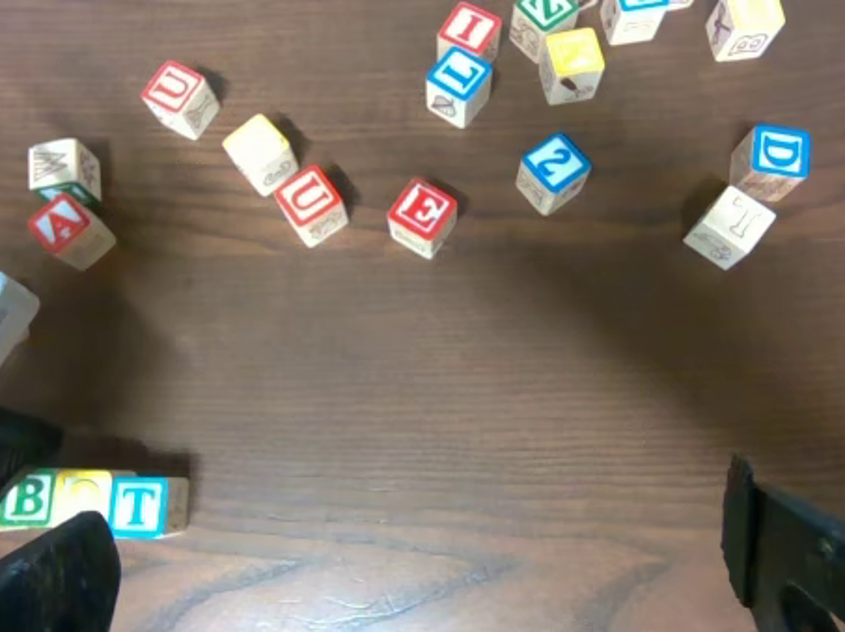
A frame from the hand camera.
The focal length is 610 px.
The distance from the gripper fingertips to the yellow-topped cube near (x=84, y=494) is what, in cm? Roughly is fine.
~28 centimetres.

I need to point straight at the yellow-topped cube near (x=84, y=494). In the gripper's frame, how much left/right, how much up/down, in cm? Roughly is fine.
Left: 17 centimetres, down: 14 centimetres.

